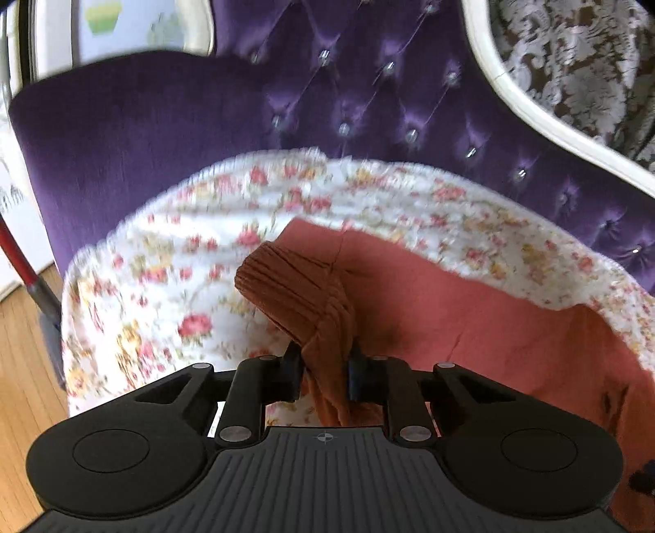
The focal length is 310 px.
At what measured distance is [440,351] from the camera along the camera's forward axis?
186 millimetres

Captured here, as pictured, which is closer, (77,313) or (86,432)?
(86,432)

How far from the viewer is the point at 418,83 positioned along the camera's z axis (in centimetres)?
38.7

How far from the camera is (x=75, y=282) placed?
0.223 metres

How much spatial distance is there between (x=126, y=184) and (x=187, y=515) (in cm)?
32.0

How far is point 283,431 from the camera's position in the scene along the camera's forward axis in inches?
2.48

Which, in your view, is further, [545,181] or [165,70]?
[545,181]

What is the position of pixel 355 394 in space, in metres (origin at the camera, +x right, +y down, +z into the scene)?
(0.011, 0.042, 0.100)

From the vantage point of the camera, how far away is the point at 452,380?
0.275 feet

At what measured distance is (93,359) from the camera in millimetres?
198

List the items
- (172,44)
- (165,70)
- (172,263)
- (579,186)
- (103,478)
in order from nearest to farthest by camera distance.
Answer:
(103,478), (172,263), (165,70), (172,44), (579,186)

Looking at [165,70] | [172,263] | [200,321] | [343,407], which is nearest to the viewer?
[343,407]

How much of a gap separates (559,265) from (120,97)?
56.6 centimetres

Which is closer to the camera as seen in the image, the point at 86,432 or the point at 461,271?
the point at 86,432

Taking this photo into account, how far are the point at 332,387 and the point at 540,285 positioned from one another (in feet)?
0.953

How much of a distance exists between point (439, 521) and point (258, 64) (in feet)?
1.568

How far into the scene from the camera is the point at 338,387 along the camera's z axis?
0.437 ft

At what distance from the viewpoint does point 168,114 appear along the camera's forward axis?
279mm

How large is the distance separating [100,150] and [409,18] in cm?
44.8

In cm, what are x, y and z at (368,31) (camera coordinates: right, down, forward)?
(6.4, -35.8, 34.4)

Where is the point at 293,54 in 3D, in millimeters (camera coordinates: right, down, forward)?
(-46, -317, 357)

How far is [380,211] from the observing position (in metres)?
0.336

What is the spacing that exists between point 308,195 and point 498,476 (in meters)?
0.326
